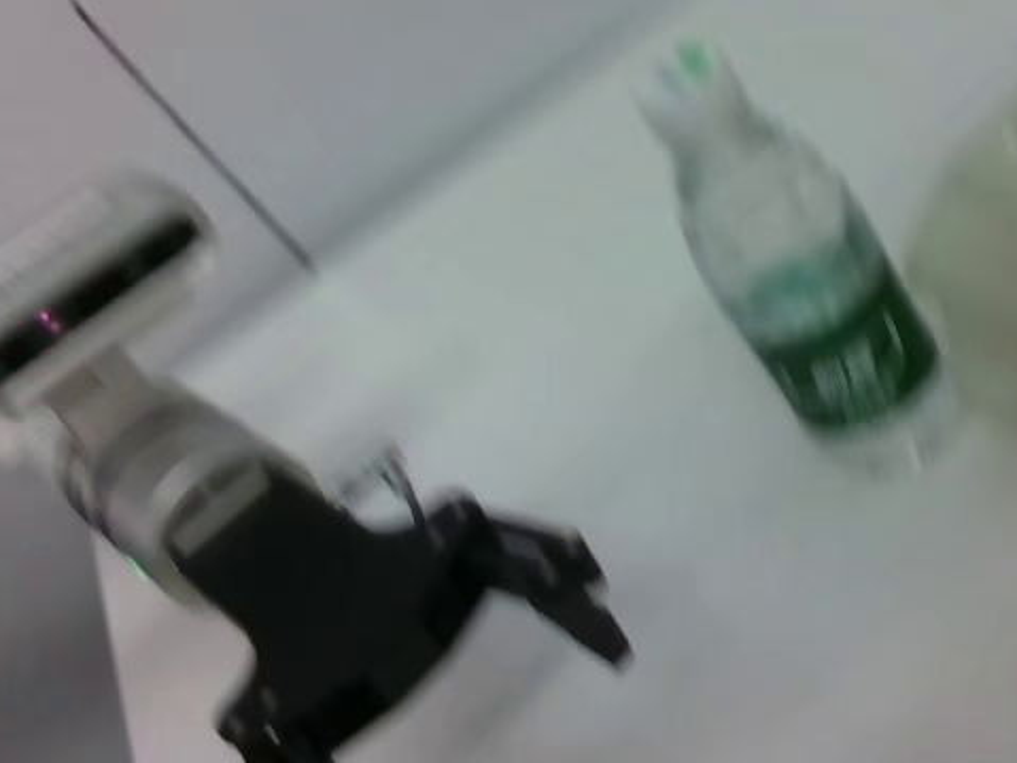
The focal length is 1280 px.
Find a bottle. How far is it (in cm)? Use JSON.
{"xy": [822, 296], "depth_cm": 42.5}
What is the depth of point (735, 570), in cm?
47.8
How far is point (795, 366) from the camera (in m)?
0.44
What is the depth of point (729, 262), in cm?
42.9
